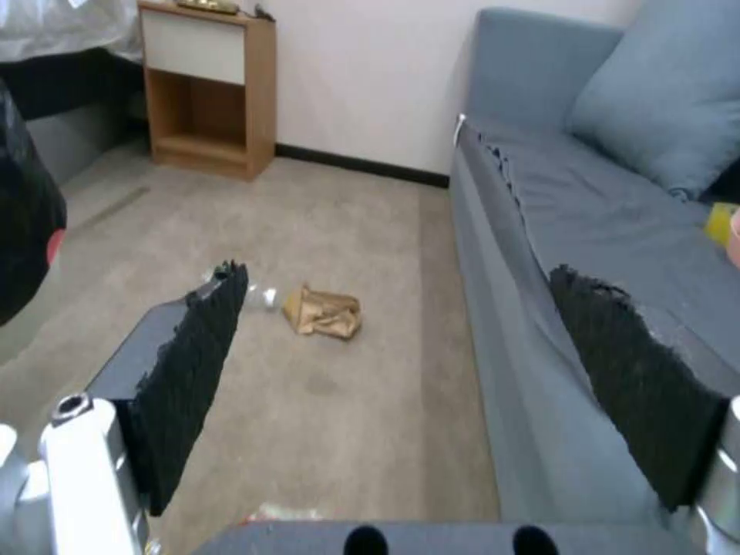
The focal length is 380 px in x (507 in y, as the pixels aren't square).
Find the distance between the surface at (124, 270) and the camera. A rough figure will do. 94 cm
Find the distance between the surface at (355, 267) and the camera. A rough figure will do. 111 cm
Find the distance between the surface at (143, 481) and the camera. A rough figure will do. 7 cm
Find the distance between the surface at (310, 189) and the camera. A rough figure will do. 152 cm
